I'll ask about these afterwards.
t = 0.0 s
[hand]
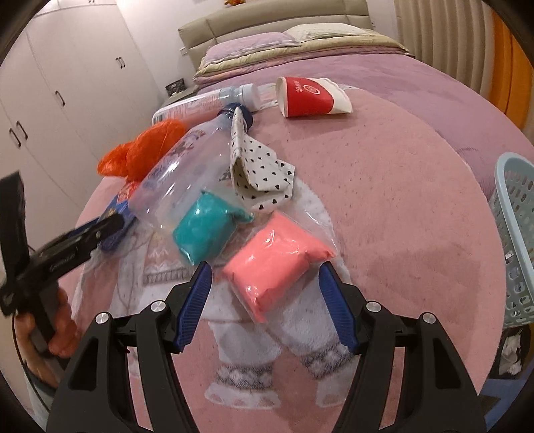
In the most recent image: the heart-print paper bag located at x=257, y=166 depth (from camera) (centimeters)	15.0
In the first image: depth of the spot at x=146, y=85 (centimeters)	146.7
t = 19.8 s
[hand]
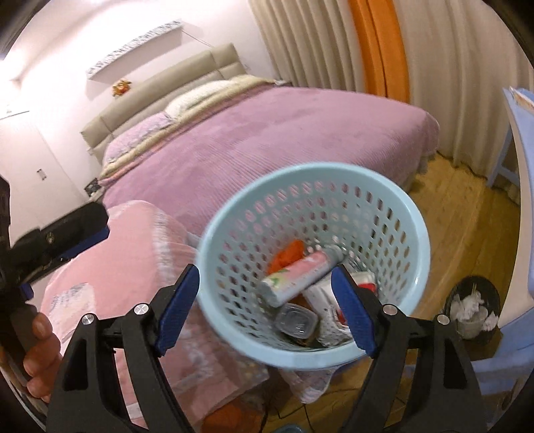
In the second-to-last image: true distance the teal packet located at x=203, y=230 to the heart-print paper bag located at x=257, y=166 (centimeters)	6.0
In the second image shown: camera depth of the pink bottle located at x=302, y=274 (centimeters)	31.2
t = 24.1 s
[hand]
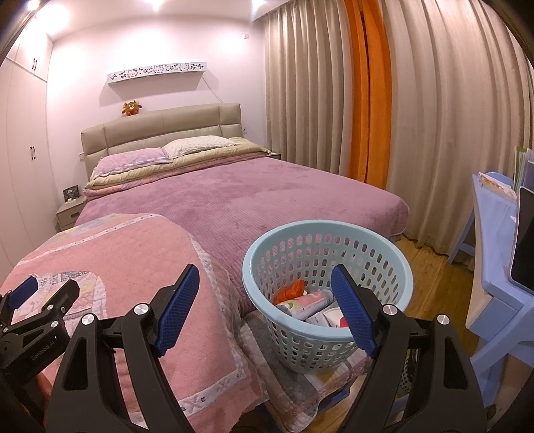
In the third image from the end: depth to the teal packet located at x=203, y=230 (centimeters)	13.5
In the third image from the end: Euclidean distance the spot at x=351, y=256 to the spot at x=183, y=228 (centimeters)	11.6
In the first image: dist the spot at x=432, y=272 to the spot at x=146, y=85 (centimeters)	231.6
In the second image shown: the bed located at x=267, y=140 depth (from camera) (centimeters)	78.8
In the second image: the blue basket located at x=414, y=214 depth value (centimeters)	18.2
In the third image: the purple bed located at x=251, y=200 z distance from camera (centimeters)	96.6
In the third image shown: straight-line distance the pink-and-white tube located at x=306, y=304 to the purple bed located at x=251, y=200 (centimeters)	67.3
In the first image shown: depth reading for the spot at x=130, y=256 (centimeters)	17.5
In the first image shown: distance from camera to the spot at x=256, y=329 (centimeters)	11.2
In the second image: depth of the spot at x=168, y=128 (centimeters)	135.2
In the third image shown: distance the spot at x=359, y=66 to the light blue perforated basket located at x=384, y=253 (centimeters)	180.5
